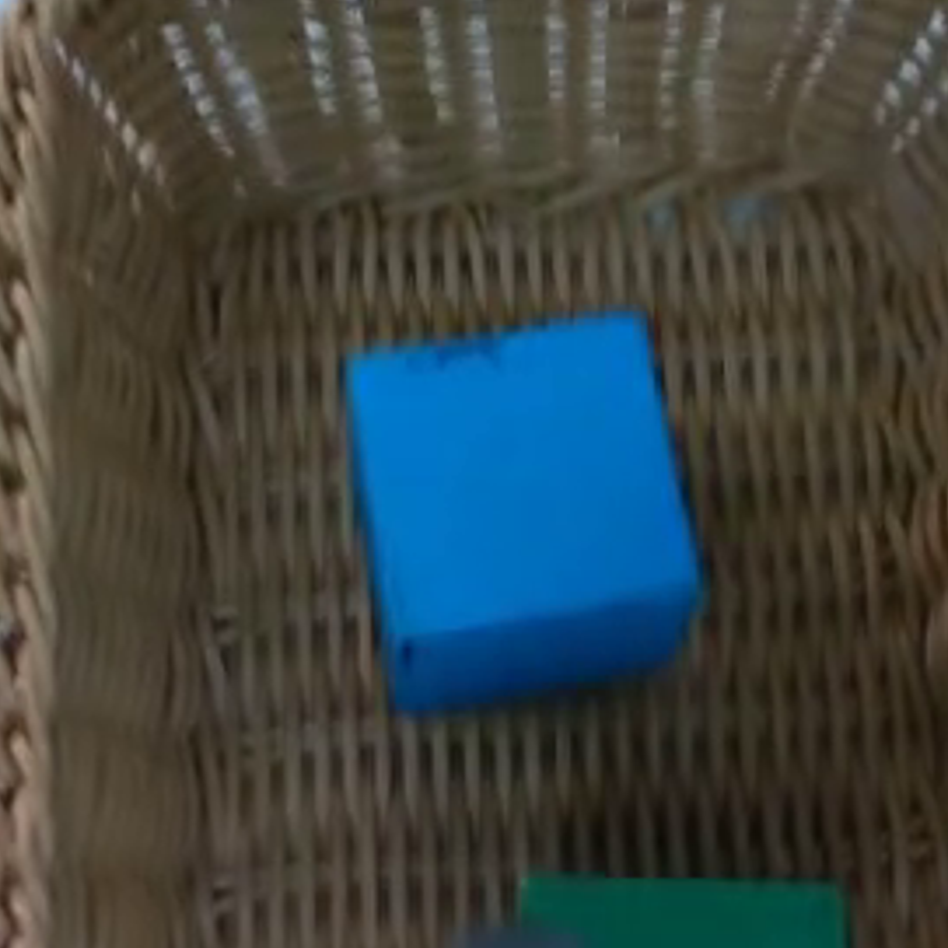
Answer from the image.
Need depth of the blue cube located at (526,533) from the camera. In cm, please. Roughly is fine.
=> approx. 34 centimeters
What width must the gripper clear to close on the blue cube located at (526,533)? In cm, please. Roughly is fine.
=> approx. 5 centimeters
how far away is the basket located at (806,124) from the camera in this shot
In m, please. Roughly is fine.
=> approx. 0.40 meters
